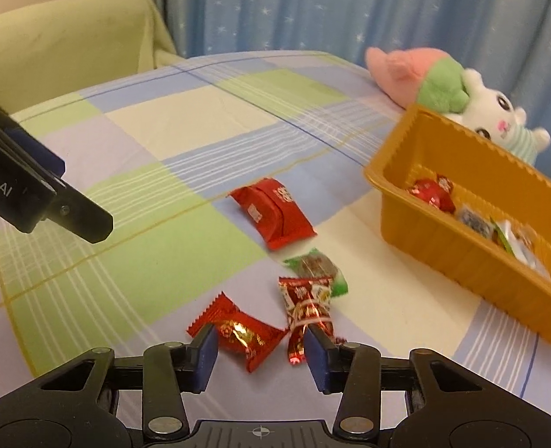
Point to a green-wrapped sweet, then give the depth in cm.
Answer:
[315,268], 21.0 cm

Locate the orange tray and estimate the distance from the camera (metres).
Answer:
[479,273], 0.216 metres

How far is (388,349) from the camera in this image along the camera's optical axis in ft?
0.622

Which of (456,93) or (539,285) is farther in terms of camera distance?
(456,93)

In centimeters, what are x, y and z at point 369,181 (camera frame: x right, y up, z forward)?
(6.3, 2.9, 21.3)

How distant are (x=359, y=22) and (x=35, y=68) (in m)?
1.089

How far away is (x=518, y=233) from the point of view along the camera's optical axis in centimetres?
29.4

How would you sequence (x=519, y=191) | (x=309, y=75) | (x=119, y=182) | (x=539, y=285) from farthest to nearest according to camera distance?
(x=309, y=75) > (x=519, y=191) > (x=119, y=182) > (x=539, y=285)

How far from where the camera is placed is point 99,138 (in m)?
0.316

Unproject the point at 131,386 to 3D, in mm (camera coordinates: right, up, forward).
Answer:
(-39, -44, 76)

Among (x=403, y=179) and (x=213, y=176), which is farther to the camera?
(x=403, y=179)

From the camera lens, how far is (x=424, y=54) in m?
0.456

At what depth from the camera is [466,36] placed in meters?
0.595

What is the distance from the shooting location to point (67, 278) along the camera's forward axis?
0.186m

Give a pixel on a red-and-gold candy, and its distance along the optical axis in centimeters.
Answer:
(243, 335), 16.3 centimeters

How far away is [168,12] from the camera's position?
117.2 centimetres

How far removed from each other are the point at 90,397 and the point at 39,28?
51.78 inches

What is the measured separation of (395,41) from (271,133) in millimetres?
563

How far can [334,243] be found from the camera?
25.2 centimetres

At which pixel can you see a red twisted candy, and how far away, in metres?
(307, 308), 0.182 metres

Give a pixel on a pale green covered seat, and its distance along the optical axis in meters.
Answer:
(42, 41), 0.820 meters

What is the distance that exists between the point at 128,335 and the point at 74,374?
107 mm

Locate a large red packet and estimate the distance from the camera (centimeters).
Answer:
[272, 211], 23.6 centimeters
